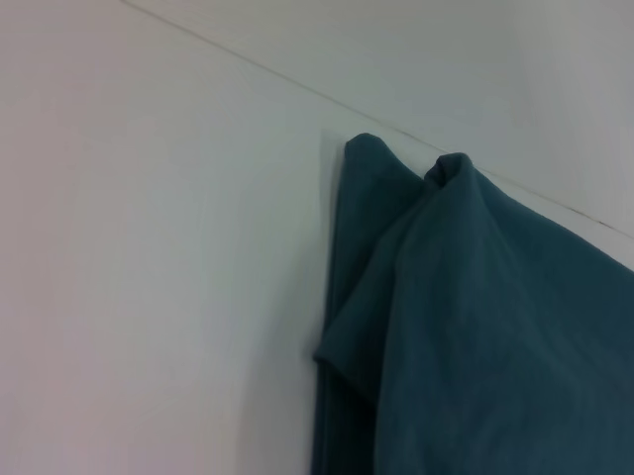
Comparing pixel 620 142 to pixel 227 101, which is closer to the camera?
pixel 227 101

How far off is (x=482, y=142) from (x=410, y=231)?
13.8 cm

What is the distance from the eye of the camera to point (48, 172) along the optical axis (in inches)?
8.65

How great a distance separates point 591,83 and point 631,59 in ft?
0.61

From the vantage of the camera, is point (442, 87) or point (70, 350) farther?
point (442, 87)

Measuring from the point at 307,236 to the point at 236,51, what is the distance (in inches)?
4.53

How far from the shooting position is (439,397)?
0.830ft

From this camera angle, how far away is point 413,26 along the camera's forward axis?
1.488 ft

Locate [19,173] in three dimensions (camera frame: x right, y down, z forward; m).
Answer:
(-0.102, -0.024, 0.214)

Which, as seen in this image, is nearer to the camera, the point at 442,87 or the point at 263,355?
the point at 263,355

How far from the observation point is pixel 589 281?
37.3 cm

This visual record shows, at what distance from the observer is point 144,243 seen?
0.23 m

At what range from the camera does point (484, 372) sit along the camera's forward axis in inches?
10.72

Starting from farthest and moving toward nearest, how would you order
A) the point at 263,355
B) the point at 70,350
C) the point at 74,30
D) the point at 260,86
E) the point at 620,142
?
1. the point at 620,142
2. the point at 260,86
3. the point at 74,30
4. the point at 263,355
5. the point at 70,350

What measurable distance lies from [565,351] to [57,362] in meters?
0.25

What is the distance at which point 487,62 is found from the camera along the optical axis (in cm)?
48.9

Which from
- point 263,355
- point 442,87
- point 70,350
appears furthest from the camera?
point 442,87

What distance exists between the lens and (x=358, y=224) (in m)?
0.29

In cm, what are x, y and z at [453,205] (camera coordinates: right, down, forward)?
(7.8, -2.0, 33.0)

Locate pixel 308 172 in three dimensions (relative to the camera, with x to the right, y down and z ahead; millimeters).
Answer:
(-1, -34, 297)

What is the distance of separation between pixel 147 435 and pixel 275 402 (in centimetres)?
4.9

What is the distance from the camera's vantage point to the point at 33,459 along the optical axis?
0.17 metres
